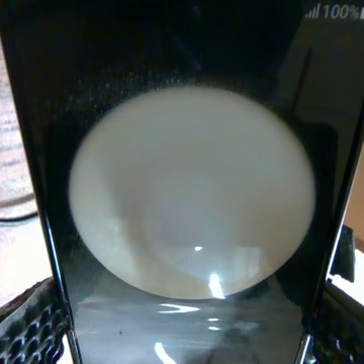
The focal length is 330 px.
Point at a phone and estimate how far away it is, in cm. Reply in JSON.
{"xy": [194, 201], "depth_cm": 7.3}
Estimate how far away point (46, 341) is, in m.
0.082
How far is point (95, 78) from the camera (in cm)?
6.4
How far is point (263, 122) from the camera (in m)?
0.067
